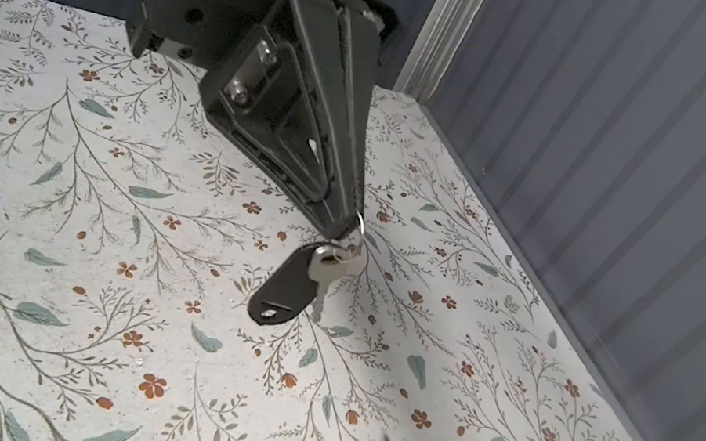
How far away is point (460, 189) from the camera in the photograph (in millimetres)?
705

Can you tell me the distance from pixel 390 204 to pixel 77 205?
0.315 metres

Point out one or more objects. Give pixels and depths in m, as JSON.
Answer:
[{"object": "small key", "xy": [335, 263], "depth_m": 0.189}, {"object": "black tag", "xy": [287, 288], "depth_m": 0.195}]

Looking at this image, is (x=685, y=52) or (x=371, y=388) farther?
(x=685, y=52)

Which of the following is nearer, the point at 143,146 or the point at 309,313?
the point at 309,313

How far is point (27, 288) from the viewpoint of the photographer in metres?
0.357

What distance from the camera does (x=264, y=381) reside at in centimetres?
37.9

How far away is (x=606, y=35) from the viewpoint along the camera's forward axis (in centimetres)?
61.4

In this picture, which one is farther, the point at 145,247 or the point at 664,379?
the point at 664,379

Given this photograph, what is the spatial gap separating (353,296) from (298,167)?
0.924 feet

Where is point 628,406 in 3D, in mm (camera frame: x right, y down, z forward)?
(301, 191, 553)

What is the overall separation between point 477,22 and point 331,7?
0.676 meters

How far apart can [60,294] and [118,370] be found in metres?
0.067

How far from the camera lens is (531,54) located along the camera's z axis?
71.1 cm

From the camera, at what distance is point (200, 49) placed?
0.699 ft

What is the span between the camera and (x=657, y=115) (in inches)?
21.66

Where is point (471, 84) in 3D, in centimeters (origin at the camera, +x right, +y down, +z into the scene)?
(18.3, -19.5, 81.3)

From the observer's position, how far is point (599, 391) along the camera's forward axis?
0.524m
